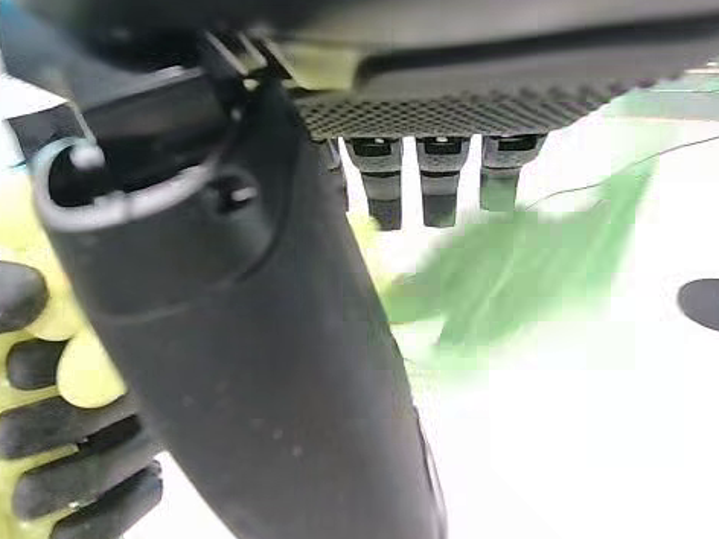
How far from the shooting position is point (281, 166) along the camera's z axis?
2.49 inches

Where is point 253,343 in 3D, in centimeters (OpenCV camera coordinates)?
(-1.6, 1.1, 7.2)

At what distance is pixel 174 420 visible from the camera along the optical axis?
0.080 metres

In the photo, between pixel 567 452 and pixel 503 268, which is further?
pixel 567 452

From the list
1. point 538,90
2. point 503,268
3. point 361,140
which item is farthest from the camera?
point 503,268

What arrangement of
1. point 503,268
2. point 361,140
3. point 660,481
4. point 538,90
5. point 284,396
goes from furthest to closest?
1. point 660,481
2. point 503,268
3. point 361,140
4. point 284,396
5. point 538,90

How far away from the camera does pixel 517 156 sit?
12.1 cm

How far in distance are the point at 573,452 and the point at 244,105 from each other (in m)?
1.069

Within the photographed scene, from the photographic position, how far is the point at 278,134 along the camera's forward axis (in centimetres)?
6.2

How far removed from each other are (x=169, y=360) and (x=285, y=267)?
0.023 metres

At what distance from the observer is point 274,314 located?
2.78 inches

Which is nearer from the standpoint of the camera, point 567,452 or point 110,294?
point 110,294

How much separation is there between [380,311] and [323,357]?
0.017 m

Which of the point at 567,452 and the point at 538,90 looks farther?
the point at 567,452

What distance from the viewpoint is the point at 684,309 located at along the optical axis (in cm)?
121.5

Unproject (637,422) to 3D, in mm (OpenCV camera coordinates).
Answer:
(608, 334, 959)

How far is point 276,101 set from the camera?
6.2 cm

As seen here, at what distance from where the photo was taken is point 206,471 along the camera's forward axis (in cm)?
8.8

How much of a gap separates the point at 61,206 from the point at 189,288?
21 millimetres

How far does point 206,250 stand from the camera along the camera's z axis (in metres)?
0.062

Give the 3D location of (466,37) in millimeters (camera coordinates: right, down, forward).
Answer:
(12, -25, 48)

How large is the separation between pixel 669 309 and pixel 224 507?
146.2 cm

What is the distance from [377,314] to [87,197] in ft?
0.167
